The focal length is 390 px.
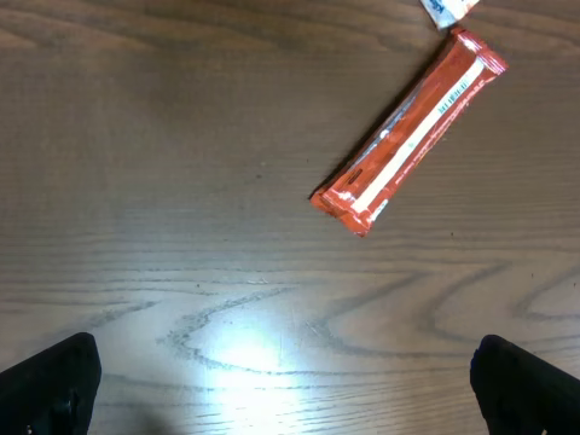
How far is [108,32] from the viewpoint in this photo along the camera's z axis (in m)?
0.26

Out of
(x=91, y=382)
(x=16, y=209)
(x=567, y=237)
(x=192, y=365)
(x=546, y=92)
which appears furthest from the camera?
(x=567, y=237)

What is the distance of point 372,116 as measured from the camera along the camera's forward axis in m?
0.31

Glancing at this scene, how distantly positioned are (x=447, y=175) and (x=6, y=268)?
0.34 m

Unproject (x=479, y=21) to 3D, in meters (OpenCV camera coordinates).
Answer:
(0.152, -0.158, 0.316)

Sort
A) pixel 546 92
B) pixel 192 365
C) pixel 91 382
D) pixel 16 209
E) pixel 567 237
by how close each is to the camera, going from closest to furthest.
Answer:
pixel 91 382 → pixel 16 209 → pixel 192 365 → pixel 546 92 → pixel 567 237

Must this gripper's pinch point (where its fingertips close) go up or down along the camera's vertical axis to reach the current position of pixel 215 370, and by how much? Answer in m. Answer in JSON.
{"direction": "down", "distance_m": 0.087}

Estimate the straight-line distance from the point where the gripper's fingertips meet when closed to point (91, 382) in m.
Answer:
0.05

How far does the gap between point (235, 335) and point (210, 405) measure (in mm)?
61

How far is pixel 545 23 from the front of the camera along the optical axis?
0.33m

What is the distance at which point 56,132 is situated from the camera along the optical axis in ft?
0.86

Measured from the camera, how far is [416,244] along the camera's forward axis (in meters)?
0.33

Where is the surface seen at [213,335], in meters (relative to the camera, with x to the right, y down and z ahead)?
(-0.060, 0.092, 0.303)

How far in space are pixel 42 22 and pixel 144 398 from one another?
0.905 feet

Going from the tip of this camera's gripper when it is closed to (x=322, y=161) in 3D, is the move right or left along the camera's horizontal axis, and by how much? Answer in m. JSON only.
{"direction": "right", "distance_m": 0.027}

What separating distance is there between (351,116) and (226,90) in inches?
3.80

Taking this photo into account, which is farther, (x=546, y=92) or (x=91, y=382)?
(x=546, y=92)

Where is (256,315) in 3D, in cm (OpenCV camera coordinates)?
(-2.6, 7.8, 30.9)

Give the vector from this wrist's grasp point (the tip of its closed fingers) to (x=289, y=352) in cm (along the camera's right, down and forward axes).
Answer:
(0.2, 7.6, 22.3)

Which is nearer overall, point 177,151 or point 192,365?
point 177,151

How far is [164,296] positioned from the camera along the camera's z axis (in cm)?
29.2

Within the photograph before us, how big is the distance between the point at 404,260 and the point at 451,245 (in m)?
0.04

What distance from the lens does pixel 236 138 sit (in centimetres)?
28.8

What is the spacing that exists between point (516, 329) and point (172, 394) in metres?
0.31

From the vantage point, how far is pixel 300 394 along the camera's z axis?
32.5cm

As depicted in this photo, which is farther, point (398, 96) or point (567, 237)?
point (567, 237)

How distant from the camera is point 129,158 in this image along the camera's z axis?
0.901 feet
